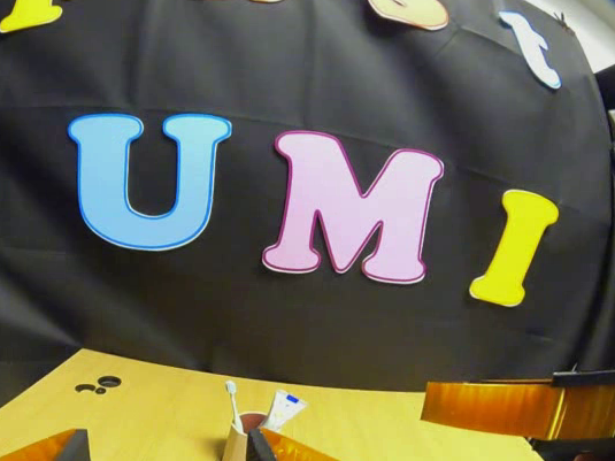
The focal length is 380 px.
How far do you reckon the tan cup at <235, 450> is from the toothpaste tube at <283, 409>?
10.8 centimeters
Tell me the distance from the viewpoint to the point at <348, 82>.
73.4 centimeters
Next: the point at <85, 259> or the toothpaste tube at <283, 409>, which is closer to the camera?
The toothpaste tube at <283, 409>
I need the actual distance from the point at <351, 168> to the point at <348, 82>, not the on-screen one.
21.3 centimeters
